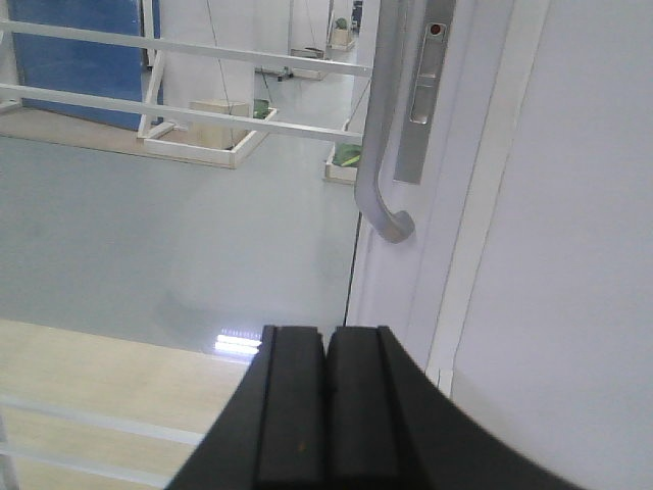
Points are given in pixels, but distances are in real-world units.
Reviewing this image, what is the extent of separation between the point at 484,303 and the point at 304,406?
536 mm

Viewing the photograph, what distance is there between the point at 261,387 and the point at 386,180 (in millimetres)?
436

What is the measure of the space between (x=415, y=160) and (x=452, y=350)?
9.94 inches

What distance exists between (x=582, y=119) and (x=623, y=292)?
0.21m

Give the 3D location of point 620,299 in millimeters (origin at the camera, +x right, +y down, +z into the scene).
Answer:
(330, 78, 567)

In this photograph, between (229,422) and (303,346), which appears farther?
(303,346)

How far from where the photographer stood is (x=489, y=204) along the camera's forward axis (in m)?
0.54

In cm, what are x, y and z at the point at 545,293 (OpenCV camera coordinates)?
(24.9, 7.2, 57.4)

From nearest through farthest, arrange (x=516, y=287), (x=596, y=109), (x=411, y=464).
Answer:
(x=411, y=464), (x=596, y=109), (x=516, y=287)

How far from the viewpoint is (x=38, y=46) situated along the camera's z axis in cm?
53.1

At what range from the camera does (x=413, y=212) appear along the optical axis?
0.53 metres

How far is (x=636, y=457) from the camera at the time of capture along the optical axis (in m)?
0.66

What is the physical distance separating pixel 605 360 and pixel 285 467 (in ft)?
2.09

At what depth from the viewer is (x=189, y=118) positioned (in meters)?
0.53

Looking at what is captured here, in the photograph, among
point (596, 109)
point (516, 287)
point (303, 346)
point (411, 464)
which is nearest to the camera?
point (411, 464)

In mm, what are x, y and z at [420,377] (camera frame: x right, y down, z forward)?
(18, 28, 97)

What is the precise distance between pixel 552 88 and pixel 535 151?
0.06m

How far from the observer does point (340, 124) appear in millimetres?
518

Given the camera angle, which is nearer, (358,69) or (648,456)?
(358,69)

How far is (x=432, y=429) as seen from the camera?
79 mm

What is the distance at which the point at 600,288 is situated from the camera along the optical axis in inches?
22.24

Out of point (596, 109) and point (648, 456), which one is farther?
point (648, 456)

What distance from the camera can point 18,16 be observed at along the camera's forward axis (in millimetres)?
522
